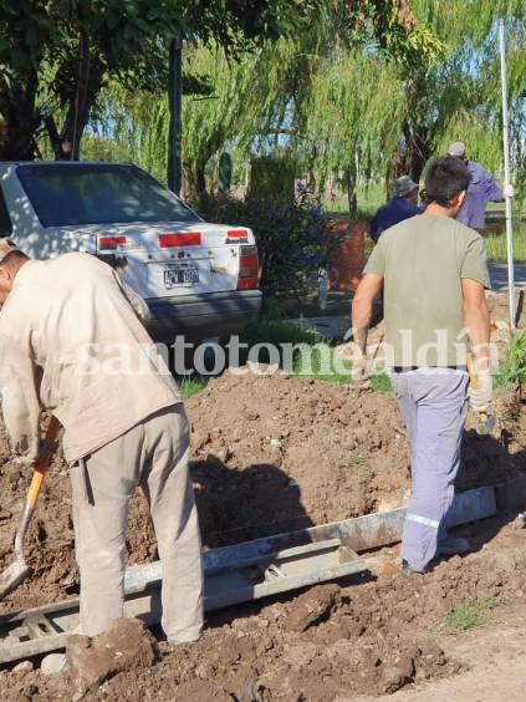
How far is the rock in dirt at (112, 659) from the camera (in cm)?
440.6
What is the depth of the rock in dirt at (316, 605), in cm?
507.0
